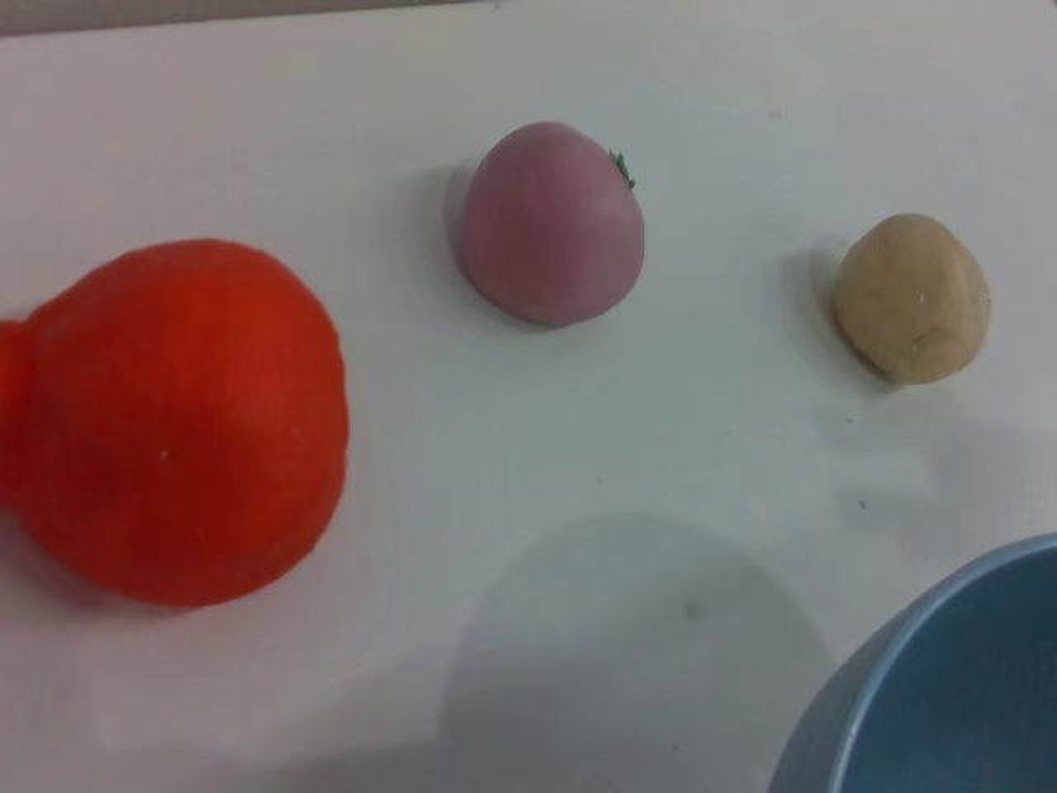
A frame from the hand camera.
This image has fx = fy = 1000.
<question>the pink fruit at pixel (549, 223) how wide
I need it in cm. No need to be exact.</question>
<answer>Approx. 6cm</answer>
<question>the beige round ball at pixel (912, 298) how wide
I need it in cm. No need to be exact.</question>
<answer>Approx. 6cm</answer>
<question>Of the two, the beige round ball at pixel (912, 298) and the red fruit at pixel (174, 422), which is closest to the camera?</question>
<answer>The red fruit</answer>
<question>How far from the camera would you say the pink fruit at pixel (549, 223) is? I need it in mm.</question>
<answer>Approx. 300mm</answer>
